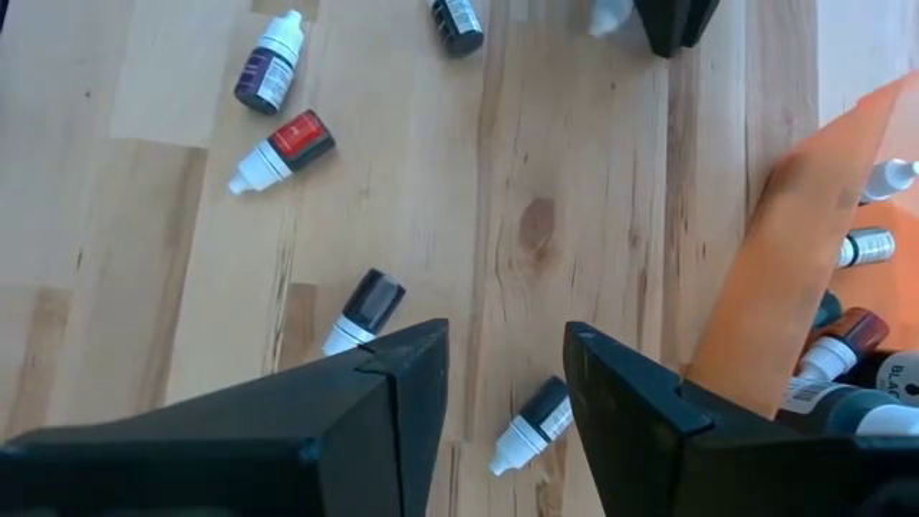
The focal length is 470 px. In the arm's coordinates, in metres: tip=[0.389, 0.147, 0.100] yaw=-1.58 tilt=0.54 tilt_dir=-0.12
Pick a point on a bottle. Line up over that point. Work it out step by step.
Bottle: at (266, 76)
Spot straight below the gripper: (477, 340)
Offset right in the image ≈ -0.093 m
Offset up in the image ≈ 0.110 m
Image right, in the arm's axes = (cos(yaw), sin(yaw)) = (cos(-1.58), sin(-1.58)) = (-0.009, -1.000)
Image up, in the arm's axes = (-sin(yaw), cos(yaw)) = (1.000, -0.009)
Move = offset right × image right + offset up × image up = -0.093 × (-0.009, -1.000) + 0.110 × (1.000, -0.009) = (0.111, 0.092) m
New position = tip + move = (0.389, 0.147) + (0.111, 0.092) = (0.500, 0.239) m
Distance to move = √(0.111² + 0.092²) = 0.144 m
Lined up to begin with (within 0.02 m)? 0.144 ≥ 0.02, so no
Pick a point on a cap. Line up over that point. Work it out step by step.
Cap: at (892, 421)
Spot straight below the gripper: (477, 340)
Offset right in the image ≈ 0.116 m
Offset up in the image ≈ -0.024 m
Image right, in the arm's axes = (cos(yaw), sin(yaw)) = (cos(-1.58), sin(-1.58)) = (-0.009, -1.000)
Image up, in the arm's axes = (-sin(yaw), cos(yaw)) = (1.000, -0.009)
Move = offset right × image right + offset up × image up = 0.116 × (-0.009, -1.000) + (-0.024) × (1.000, -0.009) = (-0.025, -0.116) m
New position = tip + move = (0.389, 0.147) + (-0.025, -0.116) = (0.364, 0.031) m
Distance to move = √((-0.025)² + (-0.116)²) = 0.119 m
Lined up to begin with (within 0.02 m)? 0.119 ≥ 0.02, so no
